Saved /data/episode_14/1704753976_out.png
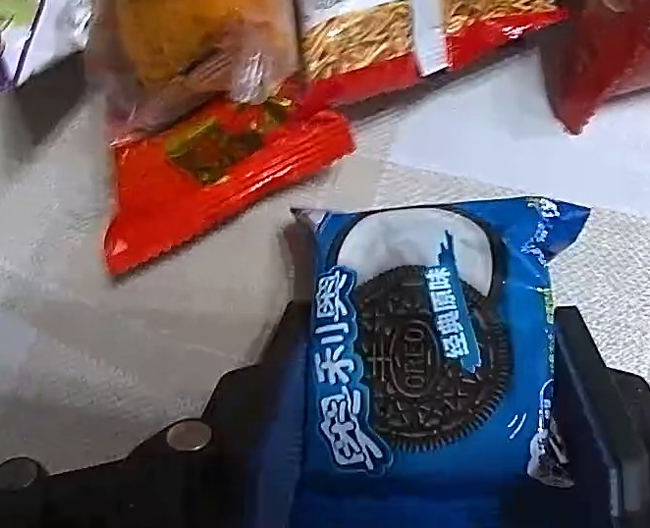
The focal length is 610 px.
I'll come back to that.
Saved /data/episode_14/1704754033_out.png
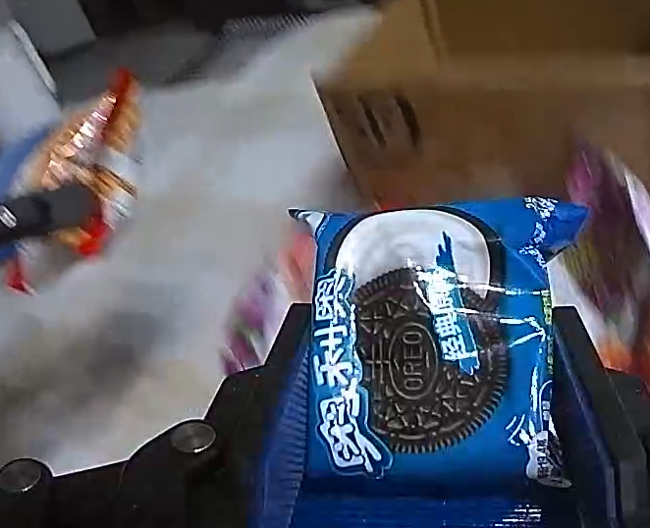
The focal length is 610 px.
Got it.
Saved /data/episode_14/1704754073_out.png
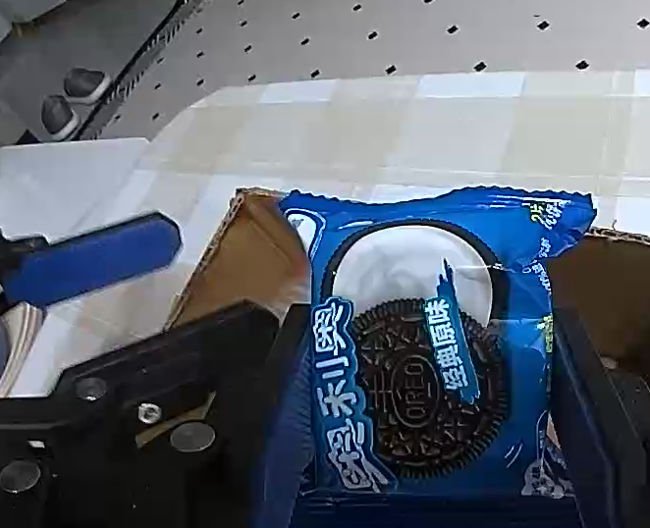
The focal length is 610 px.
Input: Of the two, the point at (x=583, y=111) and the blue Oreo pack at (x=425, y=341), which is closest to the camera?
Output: the blue Oreo pack at (x=425, y=341)
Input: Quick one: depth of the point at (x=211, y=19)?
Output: about 184.8 centimeters
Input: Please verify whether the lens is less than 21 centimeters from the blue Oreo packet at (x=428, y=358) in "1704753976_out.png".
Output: yep
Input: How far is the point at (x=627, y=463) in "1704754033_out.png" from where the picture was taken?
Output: about 6.9 centimeters
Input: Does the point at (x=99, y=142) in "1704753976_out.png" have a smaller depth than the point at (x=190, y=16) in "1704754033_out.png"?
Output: yep
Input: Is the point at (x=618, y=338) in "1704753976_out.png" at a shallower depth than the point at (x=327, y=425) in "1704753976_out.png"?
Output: nope
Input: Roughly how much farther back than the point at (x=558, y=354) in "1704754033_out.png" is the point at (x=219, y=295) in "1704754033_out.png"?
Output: about 30.7 centimeters
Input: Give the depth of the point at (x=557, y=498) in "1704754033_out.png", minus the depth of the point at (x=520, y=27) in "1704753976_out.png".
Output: -6.1 centimeters
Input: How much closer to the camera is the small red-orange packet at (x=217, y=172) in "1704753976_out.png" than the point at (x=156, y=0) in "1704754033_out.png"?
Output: 240.5 centimeters
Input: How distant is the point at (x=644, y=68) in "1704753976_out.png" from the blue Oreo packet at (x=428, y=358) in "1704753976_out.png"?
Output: about 10.3 centimeters
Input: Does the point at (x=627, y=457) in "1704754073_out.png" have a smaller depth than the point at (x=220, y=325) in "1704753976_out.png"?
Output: yep
